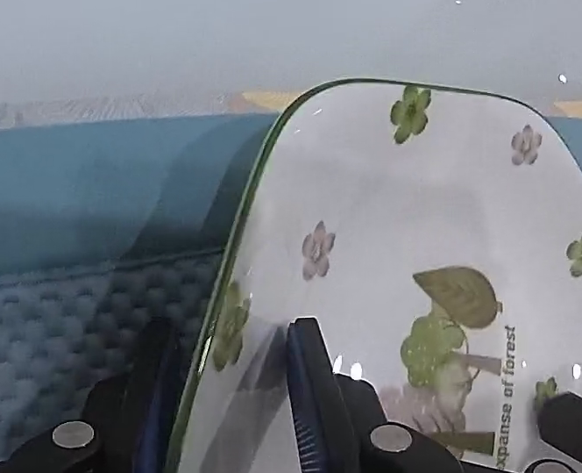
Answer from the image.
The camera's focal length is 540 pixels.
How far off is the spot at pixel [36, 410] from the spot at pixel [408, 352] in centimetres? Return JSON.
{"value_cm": 10}
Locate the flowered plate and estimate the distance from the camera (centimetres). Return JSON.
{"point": [410, 313], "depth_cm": 15}
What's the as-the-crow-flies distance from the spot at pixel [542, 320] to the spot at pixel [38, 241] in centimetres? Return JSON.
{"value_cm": 16}
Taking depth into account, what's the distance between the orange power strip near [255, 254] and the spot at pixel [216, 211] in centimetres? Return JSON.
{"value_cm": null}
